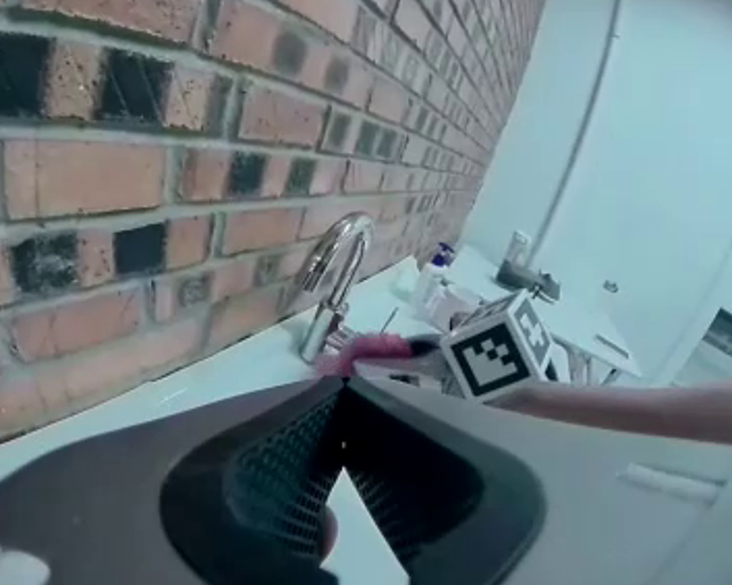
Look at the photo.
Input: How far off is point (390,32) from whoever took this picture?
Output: 30.4 centimetres
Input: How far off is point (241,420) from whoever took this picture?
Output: 8.3 centimetres
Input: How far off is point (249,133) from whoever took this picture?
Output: 23.3 centimetres
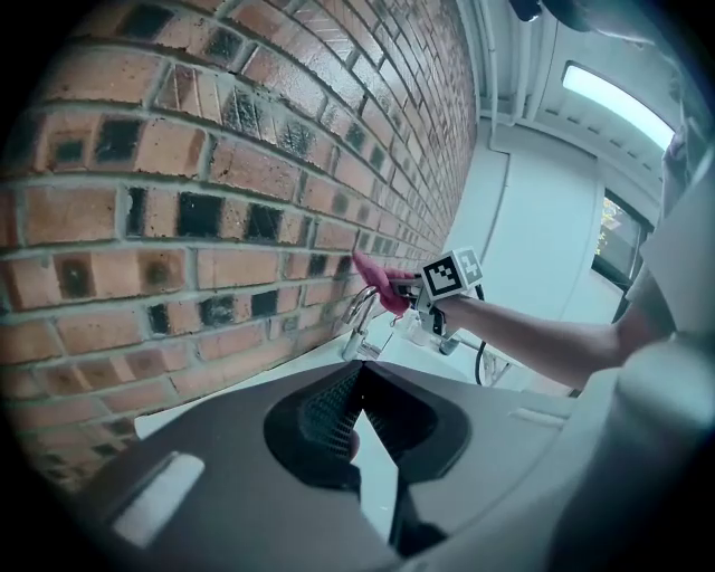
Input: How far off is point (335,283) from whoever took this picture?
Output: 37.1 centimetres
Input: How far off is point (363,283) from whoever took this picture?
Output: 47.8 centimetres
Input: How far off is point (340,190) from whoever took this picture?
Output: 26.3 centimetres
